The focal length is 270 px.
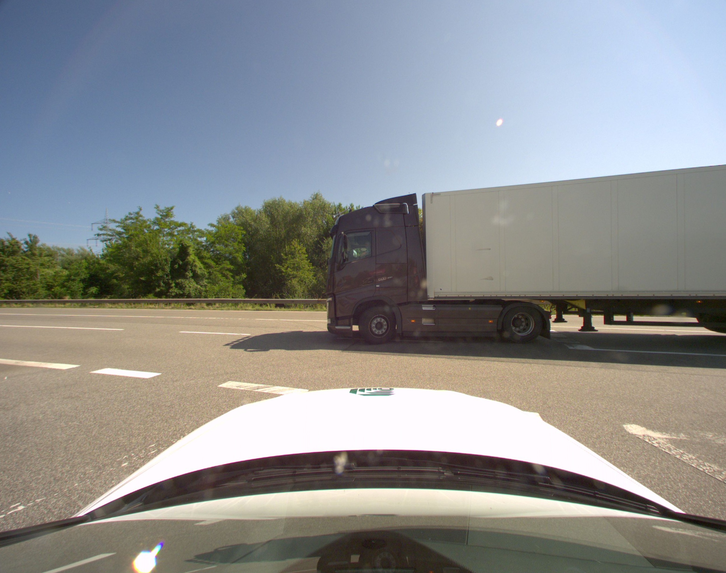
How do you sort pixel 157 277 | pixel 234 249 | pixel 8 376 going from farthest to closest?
pixel 234 249
pixel 157 277
pixel 8 376

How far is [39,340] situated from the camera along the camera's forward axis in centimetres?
863

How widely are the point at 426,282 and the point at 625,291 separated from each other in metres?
4.51

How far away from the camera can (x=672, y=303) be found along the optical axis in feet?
21.4

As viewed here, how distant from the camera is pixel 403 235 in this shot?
7223 millimetres

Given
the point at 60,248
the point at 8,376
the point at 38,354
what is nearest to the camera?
the point at 8,376

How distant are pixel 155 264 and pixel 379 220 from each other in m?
27.1

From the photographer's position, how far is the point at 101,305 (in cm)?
2369

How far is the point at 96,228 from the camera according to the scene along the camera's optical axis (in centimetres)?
3348

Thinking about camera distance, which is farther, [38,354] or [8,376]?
[38,354]

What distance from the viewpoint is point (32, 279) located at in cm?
3153

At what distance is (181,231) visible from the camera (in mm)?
35836

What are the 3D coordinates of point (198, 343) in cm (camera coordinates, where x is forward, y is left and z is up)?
(768, 479, -164)

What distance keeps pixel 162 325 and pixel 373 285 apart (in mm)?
10218

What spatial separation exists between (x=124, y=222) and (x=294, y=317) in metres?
36.0

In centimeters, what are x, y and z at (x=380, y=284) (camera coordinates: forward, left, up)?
(721, -34, 2)

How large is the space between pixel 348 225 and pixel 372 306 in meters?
2.34

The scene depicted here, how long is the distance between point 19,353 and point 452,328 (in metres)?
11.0

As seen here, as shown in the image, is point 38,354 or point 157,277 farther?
point 157,277

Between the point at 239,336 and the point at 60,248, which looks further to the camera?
the point at 60,248

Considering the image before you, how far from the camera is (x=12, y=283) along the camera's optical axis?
33259mm

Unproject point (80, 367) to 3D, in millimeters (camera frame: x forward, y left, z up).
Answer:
(5432, 5745, -1626)

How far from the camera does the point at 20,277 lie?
3071cm
